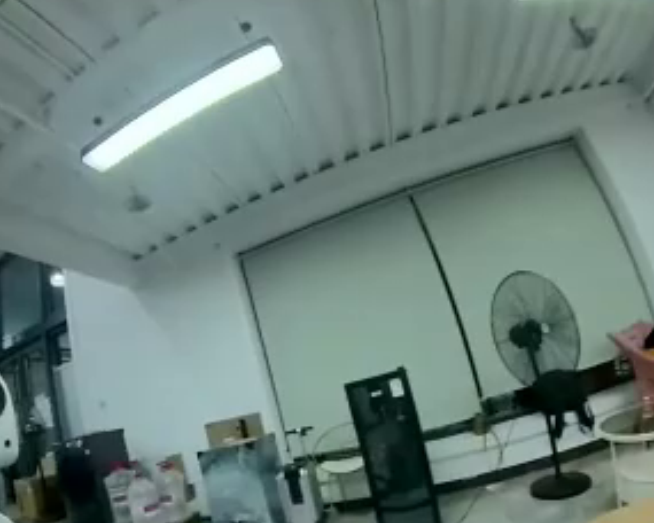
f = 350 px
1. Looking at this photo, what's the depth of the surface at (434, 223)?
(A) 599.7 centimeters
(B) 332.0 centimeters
B
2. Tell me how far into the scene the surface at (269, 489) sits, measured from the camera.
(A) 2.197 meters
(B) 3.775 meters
A
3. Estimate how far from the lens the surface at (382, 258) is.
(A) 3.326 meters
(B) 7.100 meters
A
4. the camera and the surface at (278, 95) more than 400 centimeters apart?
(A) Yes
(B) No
B
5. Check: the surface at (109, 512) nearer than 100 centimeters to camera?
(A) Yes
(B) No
B
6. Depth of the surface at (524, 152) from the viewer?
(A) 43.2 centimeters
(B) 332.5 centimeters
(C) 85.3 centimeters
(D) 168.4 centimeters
B
